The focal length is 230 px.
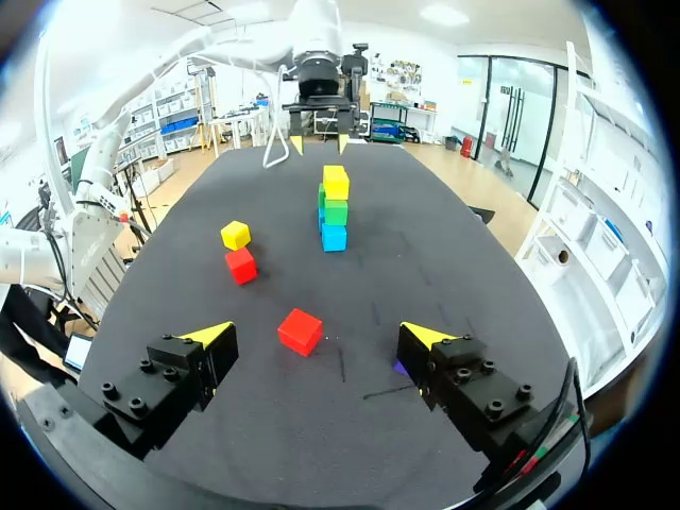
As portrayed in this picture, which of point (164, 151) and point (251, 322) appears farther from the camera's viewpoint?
point (164, 151)

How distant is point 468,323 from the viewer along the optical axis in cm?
21.8

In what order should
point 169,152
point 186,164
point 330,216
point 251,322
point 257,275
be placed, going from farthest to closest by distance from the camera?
point 169,152, point 186,164, point 330,216, point 257,275, point 251,322

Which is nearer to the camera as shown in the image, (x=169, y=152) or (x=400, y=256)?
(x=400, y=256)

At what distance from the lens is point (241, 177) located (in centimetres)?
52.4

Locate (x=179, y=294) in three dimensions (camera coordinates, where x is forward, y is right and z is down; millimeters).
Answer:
(246, -194, 62)

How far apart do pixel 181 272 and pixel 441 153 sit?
14.445 ft

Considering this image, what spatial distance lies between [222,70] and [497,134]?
5.295 metres

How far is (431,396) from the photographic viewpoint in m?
0.064

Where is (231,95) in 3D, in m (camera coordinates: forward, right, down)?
(3.310, -1.830, -2.950)

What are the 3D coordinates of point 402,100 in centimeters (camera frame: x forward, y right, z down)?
(366.7, 154.8, -300.7)

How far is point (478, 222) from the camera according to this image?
38.4 centimetres

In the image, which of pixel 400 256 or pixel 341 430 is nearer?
pixel 341 430

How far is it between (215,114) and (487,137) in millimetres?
5363

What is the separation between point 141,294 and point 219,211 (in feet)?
0.725

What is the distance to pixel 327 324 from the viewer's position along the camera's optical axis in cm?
22.7

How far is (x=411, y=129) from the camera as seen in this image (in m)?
3.805

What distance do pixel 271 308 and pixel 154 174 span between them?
11.315 feet

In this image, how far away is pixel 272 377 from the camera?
18.0cm

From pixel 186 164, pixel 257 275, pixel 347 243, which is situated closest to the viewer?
pixel 257 275

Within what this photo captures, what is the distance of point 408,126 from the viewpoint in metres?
3.863

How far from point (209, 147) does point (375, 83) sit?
354.8 centimetres

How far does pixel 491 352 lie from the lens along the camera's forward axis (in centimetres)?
18.4
